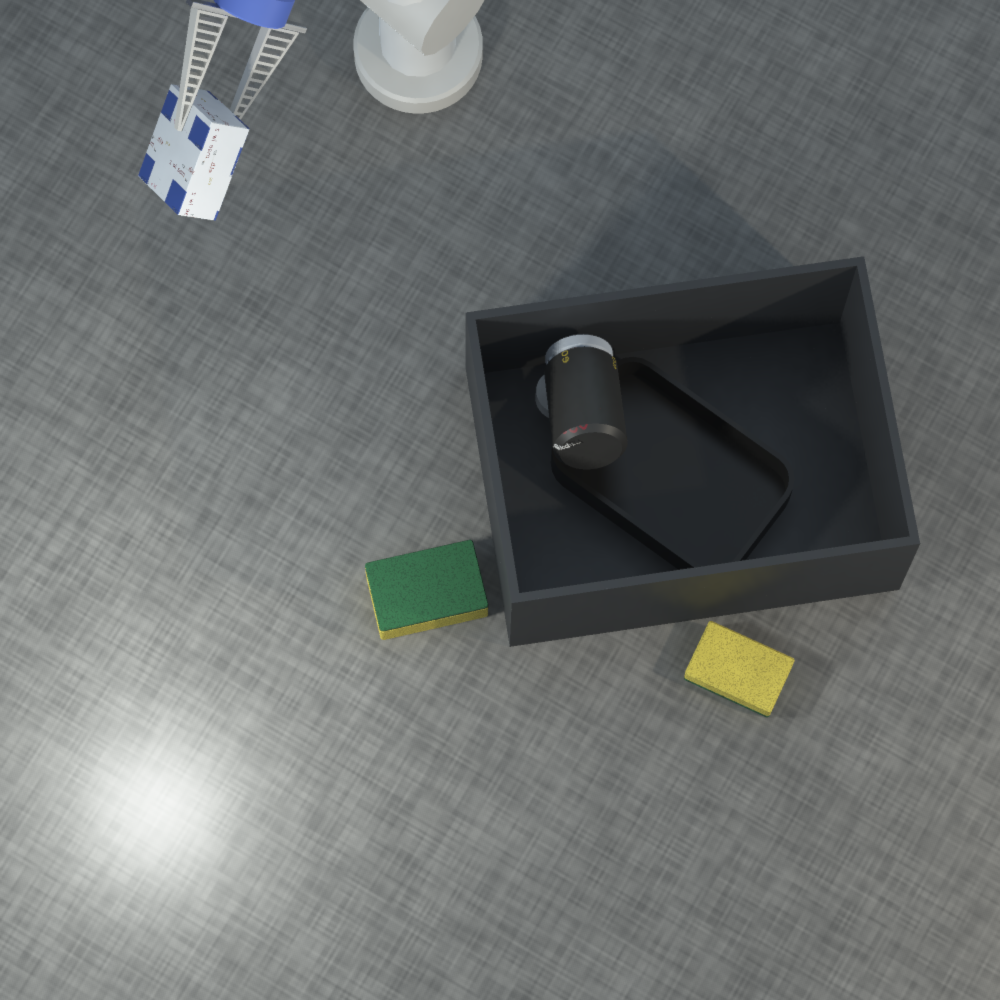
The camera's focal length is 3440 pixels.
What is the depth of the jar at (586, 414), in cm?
349.1
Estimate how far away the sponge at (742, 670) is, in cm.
340.3
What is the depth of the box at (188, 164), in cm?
335.4
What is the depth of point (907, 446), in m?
3.53
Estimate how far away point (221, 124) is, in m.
3.25
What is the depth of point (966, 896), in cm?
339.9
